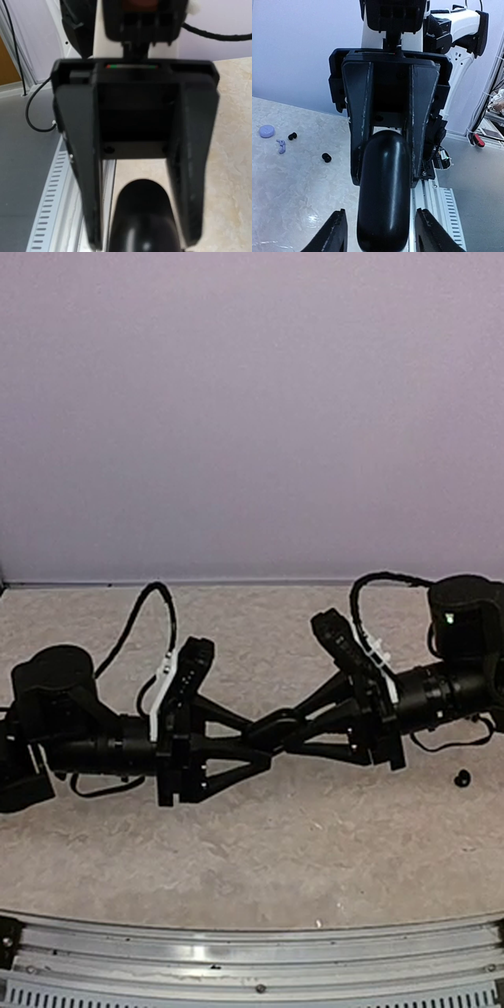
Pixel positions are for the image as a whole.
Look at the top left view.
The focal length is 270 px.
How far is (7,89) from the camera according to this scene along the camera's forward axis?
79.6cm

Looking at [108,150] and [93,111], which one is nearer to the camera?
[93,111]

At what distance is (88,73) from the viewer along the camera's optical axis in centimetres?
15.5

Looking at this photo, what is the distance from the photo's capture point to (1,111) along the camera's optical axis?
710 mm

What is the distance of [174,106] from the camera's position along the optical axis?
0.495ft

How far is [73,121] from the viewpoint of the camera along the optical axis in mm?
127

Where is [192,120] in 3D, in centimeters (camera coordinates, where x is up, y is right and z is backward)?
(0.3, 3.3, -13.0)

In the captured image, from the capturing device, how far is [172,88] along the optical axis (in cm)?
14.2

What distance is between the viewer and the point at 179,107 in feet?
0.459

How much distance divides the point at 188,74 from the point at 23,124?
0.568 metres

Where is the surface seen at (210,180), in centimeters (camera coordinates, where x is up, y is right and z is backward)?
(-8.6, 13.2, -40.4)

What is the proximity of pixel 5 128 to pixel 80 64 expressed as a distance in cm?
56.4

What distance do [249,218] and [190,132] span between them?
11.18 inches

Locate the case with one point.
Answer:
(142, 215)

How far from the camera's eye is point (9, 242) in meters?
0.395

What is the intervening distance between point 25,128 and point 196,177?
1.883ft

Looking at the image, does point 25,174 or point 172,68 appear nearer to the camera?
point 172,68

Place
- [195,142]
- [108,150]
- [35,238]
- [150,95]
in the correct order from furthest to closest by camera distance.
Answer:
[35,238] > [108,150] > [150,95] > [195,142]
